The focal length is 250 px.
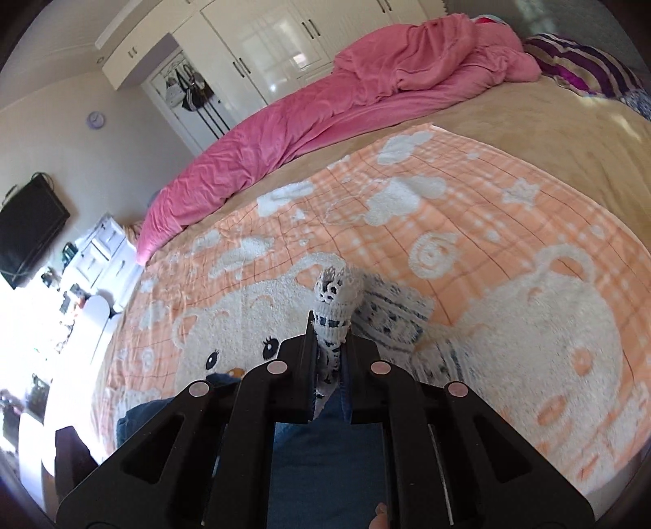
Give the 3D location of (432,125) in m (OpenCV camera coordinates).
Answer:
(0.238, -0.298, 0.462)

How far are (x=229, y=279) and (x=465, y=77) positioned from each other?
0.81m

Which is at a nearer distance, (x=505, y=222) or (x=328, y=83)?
(x=505, y=222)

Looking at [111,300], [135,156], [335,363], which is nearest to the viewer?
[335,363]

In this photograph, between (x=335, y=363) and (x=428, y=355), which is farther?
(x=428, y=355)

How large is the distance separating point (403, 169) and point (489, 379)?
0.36 m

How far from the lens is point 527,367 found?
13.8 cm

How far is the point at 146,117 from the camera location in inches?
85.86

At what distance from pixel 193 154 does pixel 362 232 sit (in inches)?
140.04

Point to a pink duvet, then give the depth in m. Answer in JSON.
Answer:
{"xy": [325, 110], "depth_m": 0.662}

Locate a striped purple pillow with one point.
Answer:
[586, 69]

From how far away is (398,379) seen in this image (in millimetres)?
70

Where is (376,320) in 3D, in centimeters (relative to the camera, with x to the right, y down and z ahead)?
(2.8, 3.2, 13.1)

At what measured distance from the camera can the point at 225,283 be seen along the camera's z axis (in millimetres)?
455

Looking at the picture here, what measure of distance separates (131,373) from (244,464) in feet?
2.04

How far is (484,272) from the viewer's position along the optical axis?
0.22 m

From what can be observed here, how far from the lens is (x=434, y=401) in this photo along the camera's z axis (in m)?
0.07

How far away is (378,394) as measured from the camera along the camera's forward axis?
0.07m

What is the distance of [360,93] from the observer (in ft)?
2.02
